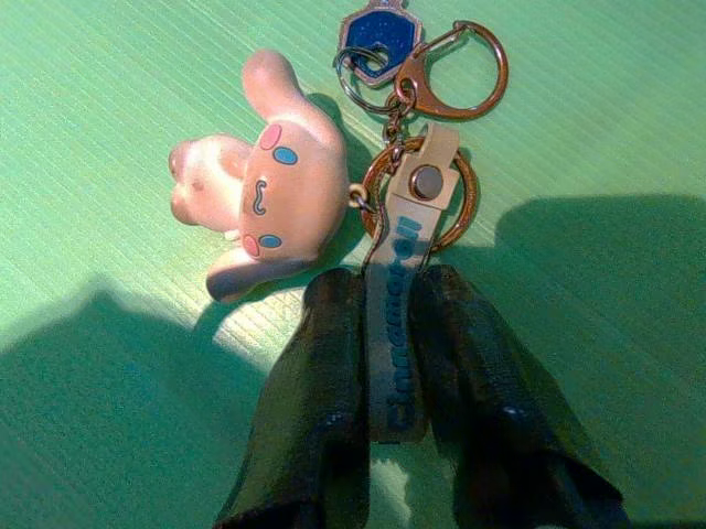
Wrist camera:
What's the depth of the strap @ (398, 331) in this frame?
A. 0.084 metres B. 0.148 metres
A
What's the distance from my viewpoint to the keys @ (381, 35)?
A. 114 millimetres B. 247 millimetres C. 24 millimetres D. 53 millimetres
A
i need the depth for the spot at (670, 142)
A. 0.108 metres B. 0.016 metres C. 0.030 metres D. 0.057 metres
A
